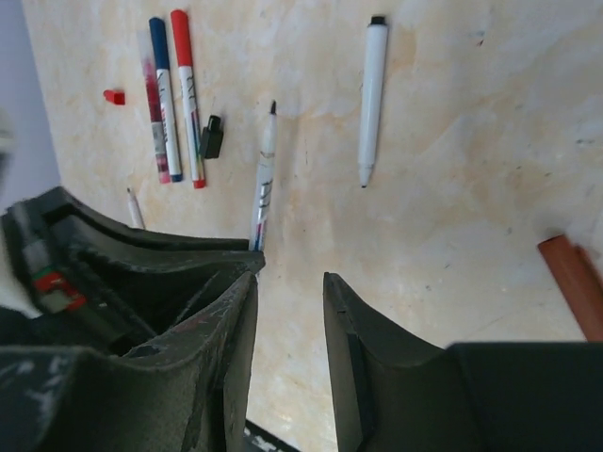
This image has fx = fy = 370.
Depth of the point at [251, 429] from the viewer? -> 0.350 m.
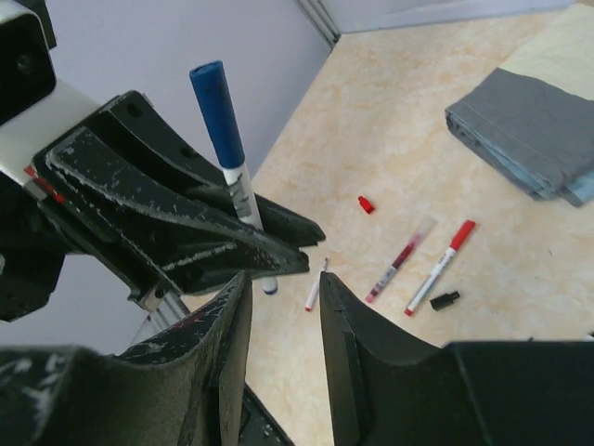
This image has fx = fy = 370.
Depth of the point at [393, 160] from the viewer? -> 0.581 m.
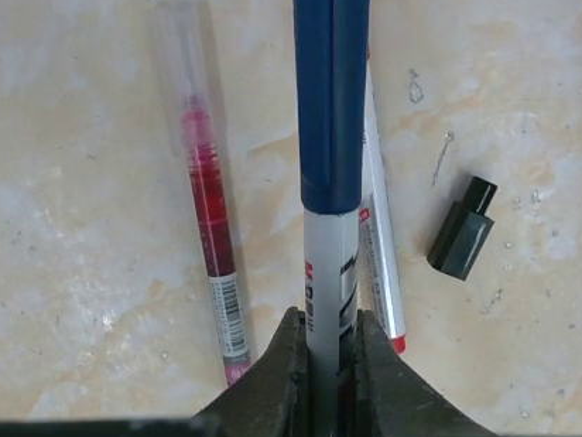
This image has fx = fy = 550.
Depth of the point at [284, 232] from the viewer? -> 0.189 m.
